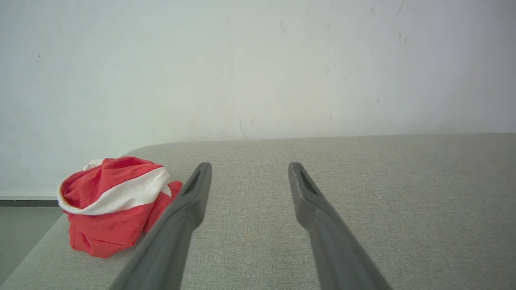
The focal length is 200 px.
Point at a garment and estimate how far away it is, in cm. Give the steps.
Pixel: (115, 196)
Edges: (70, 240), (150, 162)
Apparent span = sqrt((150 - 70)**2 + (240 - 162)**2) = 112 px
True span ~ 13.0 cm
Depth = focal length * true span / apparent span = 200 * 13.0 / 112 = 23.2 cm
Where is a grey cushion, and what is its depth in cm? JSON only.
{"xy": [418, 189], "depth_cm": 27.7}
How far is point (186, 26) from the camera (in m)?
0.439
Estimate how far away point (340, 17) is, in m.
0.428
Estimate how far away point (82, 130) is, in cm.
58.6
